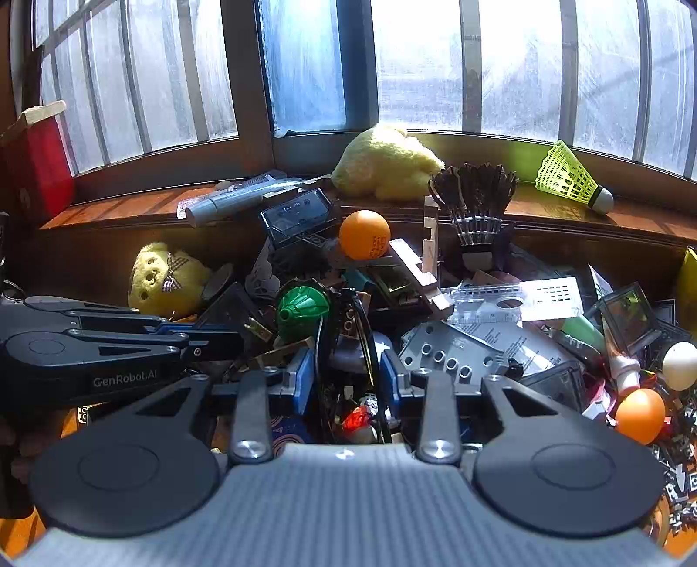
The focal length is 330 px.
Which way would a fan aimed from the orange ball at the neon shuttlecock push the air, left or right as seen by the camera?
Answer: right
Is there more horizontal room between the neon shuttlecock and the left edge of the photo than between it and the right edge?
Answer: yes
